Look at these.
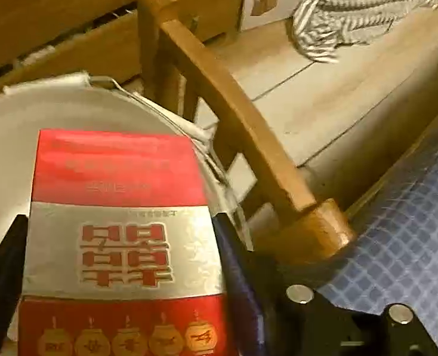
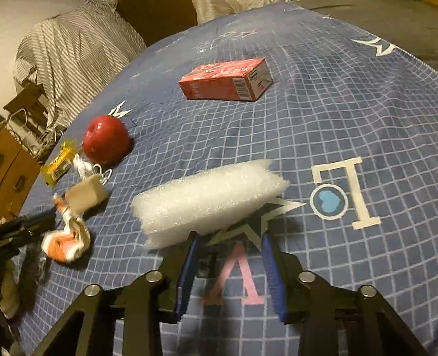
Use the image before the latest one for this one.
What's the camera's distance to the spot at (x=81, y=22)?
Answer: 21.9 inches
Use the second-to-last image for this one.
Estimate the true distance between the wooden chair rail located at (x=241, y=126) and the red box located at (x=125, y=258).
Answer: 6.3 inches
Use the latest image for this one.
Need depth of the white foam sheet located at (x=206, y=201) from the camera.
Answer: 4.1 inches
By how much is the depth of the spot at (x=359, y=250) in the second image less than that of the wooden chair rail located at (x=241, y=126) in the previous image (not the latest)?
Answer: 6.0 inches
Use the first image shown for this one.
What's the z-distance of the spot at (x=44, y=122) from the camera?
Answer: 9.6 inches
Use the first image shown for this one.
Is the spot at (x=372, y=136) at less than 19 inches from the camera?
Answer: no
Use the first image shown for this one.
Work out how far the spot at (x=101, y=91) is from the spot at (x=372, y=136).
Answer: 29.8 inches
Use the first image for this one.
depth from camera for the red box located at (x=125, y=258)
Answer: 3.9 inches
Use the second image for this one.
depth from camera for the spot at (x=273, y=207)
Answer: 5.2 inches
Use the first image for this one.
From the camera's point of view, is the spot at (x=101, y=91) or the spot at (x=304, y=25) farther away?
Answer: the spot at (x=304, y=25)
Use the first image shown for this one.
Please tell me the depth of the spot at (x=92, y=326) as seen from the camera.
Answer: 3.4 inches
